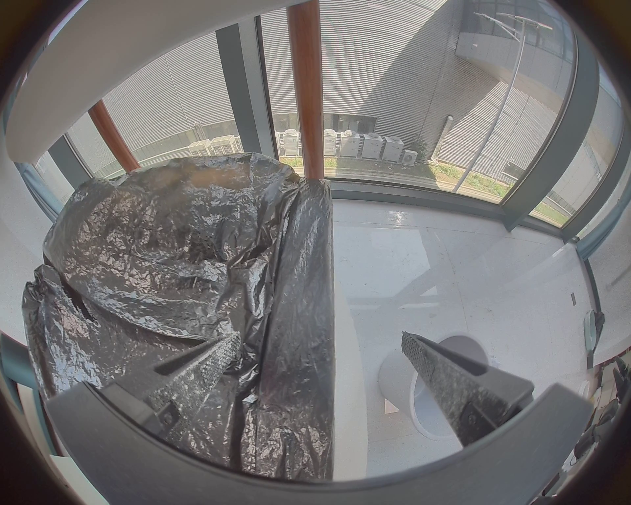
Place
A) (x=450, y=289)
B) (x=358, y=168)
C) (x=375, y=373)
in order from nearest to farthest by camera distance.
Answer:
(x=375, y=373), (x=450, y=289), (x=358, y=168)

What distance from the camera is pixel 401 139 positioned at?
587 millimetres

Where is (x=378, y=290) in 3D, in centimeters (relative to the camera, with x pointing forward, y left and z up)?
(57.1, -22.0, -13.4)

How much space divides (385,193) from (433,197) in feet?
0.890

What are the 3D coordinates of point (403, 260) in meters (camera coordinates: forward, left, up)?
(0.630, -0.346, -0.033)

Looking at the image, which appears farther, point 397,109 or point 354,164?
point 354,164

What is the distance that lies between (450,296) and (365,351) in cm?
40.2

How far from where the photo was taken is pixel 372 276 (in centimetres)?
60.0

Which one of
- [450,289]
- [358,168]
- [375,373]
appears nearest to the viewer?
[375,373]

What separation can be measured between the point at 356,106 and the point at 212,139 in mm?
613

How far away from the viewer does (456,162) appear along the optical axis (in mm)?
615

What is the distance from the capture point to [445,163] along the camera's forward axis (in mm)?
635

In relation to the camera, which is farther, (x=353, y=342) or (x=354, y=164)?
(x=354, y=164)

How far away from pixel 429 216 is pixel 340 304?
0.639 metres

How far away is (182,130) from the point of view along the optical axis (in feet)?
1.760

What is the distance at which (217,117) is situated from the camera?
512 mm

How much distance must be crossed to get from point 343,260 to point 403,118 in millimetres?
610

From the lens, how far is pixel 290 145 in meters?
0.650

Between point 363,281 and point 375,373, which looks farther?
point 363,281

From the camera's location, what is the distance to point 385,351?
18.42 inches

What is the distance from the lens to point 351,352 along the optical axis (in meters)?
0.472

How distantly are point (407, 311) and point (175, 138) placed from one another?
121.8 centimetres

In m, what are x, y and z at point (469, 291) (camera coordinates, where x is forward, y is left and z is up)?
(0.555, -0.644, -0.164)
